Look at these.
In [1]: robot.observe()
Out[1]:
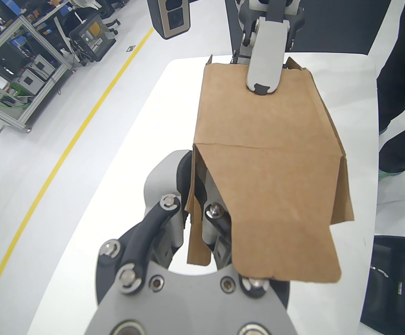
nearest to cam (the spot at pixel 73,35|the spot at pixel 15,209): The spot at pixel 15,209.
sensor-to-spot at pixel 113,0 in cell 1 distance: 2.9 meters.
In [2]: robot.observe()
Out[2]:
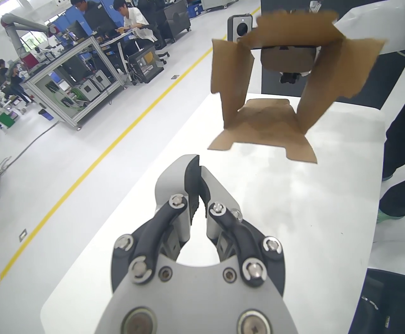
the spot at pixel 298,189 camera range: 0.4 meters.
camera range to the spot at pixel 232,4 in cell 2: 4.2 meters.
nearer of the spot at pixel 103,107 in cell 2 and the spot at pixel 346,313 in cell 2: The spot at pixel 346,313 in cell 2.
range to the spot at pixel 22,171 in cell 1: 1.7 meters.
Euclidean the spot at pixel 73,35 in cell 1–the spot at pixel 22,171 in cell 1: 1.9 meters.
